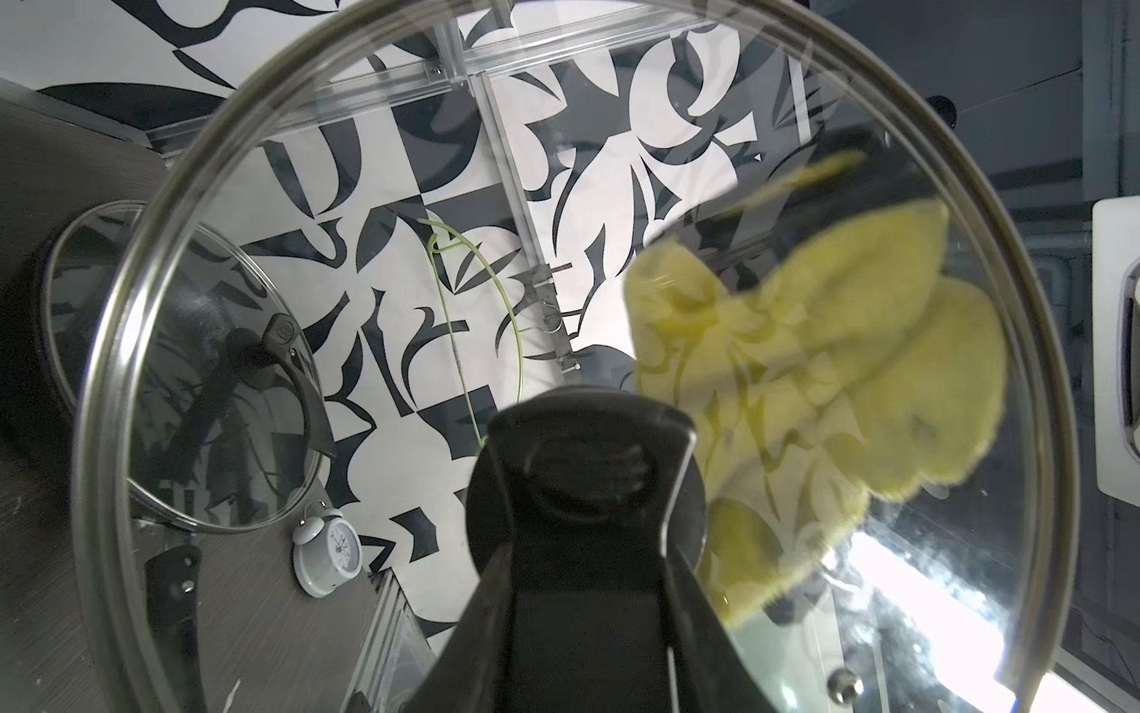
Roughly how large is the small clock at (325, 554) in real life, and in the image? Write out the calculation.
Actual span ~ 9.6 cm
Opposite edges: (307, 517), (341, 584)
Apparent span = sqrt((341 - 307)**2 + (584 - 517)**2) = 75 px
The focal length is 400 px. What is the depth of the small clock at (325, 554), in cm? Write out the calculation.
Depth = focal length * actual span / apparent span = 400 * 9.6 / 75 = 51.2 cm
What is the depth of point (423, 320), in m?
0.689
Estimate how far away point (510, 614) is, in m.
0.078
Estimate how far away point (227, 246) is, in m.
0.475
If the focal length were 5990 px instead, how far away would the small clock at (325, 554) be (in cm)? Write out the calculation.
Depth = focal length * actual span / apparent span = 5990 * 9.6 / 75 = 766.7 cm
